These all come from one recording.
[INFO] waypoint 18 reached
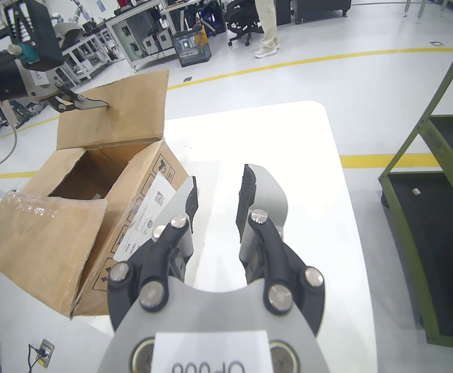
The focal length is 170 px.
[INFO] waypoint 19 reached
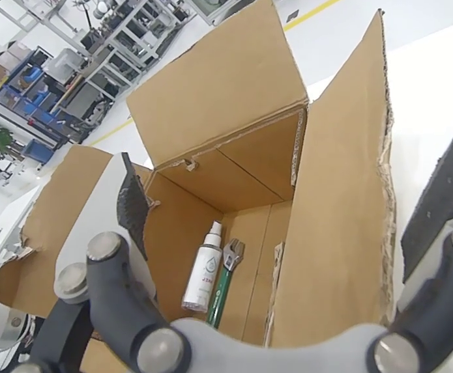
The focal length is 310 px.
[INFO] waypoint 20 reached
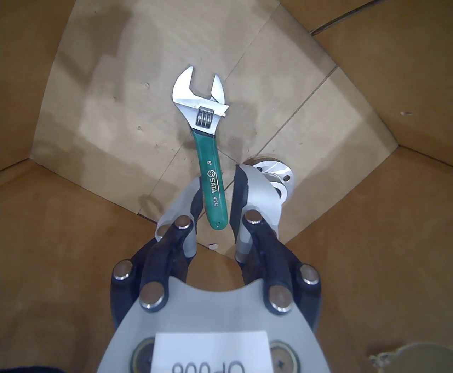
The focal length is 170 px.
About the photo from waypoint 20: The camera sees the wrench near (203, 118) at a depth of 12.6 cm.
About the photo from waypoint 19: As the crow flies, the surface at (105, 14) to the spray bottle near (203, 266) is 518.2 cm.
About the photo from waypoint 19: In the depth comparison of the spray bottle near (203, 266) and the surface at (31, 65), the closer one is the spray bottle near (203, 266).
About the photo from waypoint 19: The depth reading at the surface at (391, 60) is 45.4 cm.
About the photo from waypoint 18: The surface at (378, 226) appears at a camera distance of 74.6 cm.
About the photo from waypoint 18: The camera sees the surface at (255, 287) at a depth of 6.0 cm.
